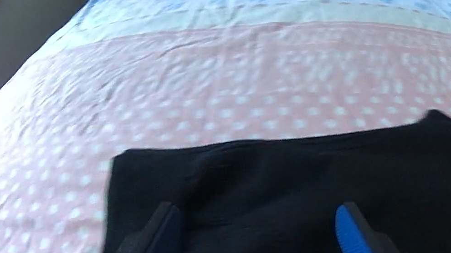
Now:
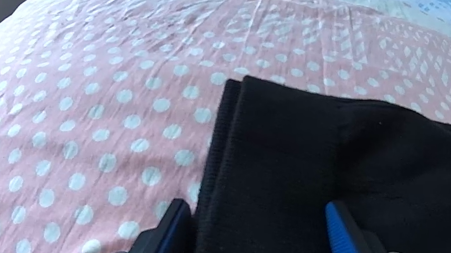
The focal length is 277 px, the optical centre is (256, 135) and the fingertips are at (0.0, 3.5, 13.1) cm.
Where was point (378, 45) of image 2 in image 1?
[274, 65]
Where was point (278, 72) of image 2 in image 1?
[166, 131]
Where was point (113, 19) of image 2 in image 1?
[55, 109]
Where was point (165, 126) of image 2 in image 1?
[89, 195]
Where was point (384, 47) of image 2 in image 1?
[281, 64]
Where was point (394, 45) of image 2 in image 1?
[295, 57]
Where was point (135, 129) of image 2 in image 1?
[72, 201]
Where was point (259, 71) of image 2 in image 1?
[153, 133]
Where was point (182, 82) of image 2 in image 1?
[97, 159]
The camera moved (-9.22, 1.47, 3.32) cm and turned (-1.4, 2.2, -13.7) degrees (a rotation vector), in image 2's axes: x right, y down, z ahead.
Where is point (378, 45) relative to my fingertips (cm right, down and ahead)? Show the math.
In image 1: (274, 65)
Lens distortion: too large to triangulate
Depth: about 23.6 cm
Right of the camera: about 11.6 cm
Down from the camera: about -8.6 cm
From the fingertips = (right, down, depth) - fingertips = (11.6, -8.6, 23.6) - (0.0, 3.5, 13.1) = (11.6, -12.1, 10.5) cm
Between the fingers? no
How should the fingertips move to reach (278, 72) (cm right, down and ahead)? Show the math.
In image 1: (166, 131)
Lens distortion: small
With the camera's turn undone = (166, 131) rotated by (1.4, -2.2, 13.7) degrees = (158, 101)
Parallax in x = 158 - 278 = -120 px
Pixels from centre = 158 - 256 = -98 px
Depth = (focal length * move right - pixels from centre * move ahead) / parallax = (277 * (-9.22) - (-98) * 3.32) / (-120) = (-2553.94 - (-325.36)) / (-120) = -2228.58 / (-120) = 18.6 cm
Right of the camera = (x - centre x) * depth / focal length = (278 - 256) * 18.6 / 277 = 1.5 cm
Down from the camera = (y - centre y) * depth / focal length = (72 - 135) * 18.6 / 277 = -4.2 cm
From the fingertips = (right, down, depth) - fingertips = (1.5, -4.2, 18.6) - (0.0, 3.5, 13.1) = (1.5, -7.7, 5.5) cm
Between the fingers? no
